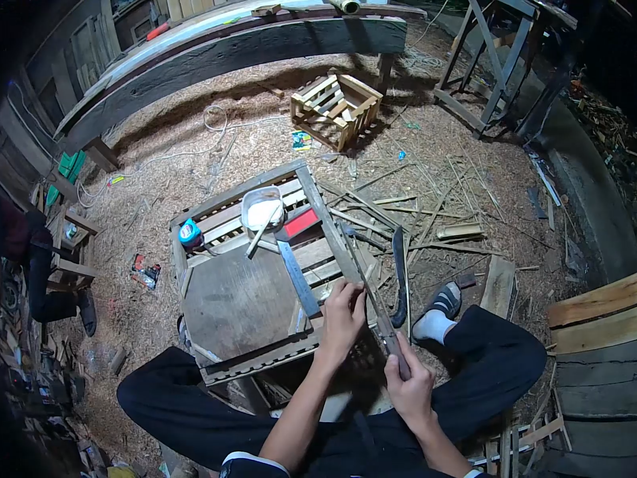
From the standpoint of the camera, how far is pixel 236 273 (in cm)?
47.4

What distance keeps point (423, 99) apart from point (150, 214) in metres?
1.673

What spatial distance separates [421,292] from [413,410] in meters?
0.606

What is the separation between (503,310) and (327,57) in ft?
5.279

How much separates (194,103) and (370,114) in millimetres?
1039

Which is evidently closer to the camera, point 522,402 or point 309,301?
point 309,301

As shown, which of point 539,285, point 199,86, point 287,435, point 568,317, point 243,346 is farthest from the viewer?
point 199,86

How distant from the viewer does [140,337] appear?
0.833 m

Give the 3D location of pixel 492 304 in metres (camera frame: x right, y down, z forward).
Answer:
(0.642, 0.246, 0.723)

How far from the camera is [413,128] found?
1.121m

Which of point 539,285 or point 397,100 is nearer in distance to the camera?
point 539,285

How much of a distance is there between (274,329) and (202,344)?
15.9cm

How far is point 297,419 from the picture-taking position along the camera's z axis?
30.6 centimetres

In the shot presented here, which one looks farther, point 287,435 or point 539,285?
point 539,285

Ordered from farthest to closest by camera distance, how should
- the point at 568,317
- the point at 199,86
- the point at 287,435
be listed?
1. the point at 199,86
2. the point at 568,317
3. the point at 287,435

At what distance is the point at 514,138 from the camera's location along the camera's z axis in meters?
1.102

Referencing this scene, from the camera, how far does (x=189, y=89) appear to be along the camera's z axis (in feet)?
3.893

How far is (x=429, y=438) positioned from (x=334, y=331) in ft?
0.802

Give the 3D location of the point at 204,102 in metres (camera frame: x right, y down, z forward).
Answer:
(-0.701, -0.803, 1.186)

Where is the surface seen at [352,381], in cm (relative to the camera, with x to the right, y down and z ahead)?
(10.7, 49.7, 75.3)

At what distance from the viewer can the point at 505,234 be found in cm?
86.9

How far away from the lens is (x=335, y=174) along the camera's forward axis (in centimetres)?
102.5

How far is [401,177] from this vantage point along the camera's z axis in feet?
3.260
